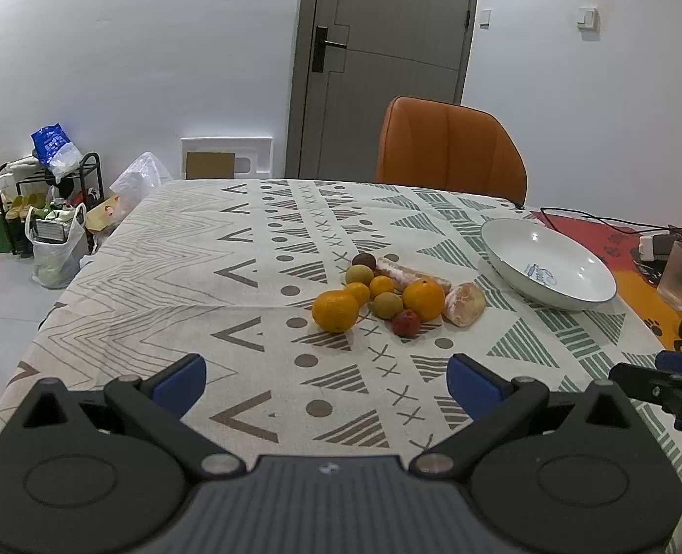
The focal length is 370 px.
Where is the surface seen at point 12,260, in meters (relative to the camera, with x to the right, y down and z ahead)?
(-1.814, -0.085, 1.428)

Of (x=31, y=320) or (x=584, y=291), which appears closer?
(x=584, y=291)

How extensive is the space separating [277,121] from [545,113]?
3.952 feet

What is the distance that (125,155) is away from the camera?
5.082 ft

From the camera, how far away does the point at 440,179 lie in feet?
3.082

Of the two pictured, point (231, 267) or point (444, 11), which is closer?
point (231, 267)

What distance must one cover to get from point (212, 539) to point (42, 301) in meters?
1.791

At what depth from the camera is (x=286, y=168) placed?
1781 millimetres

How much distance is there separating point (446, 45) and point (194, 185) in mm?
1641

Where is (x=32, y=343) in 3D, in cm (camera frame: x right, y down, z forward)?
(-26.8, 6.0, 23.3)

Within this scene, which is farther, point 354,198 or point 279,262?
point 354,198

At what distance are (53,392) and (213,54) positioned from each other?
1.779 m

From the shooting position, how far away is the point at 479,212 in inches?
23.82

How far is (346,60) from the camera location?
1542 millimetres

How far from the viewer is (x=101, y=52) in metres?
1.238

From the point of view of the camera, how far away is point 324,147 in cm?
175.9

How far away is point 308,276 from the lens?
0.376 metres

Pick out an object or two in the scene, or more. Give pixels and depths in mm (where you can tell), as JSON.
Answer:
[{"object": "orange chair", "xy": [450, 151], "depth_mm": 931}, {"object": "empty white bowl", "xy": [549, 264], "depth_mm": 470}, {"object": "shoe rack", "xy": [47, 197], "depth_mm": 1387}, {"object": "dark plum", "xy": [364, 261], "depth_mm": 387}, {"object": "small red fruit", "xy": [405, 323], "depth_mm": 318}, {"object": "charger", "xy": [657, 247]}]
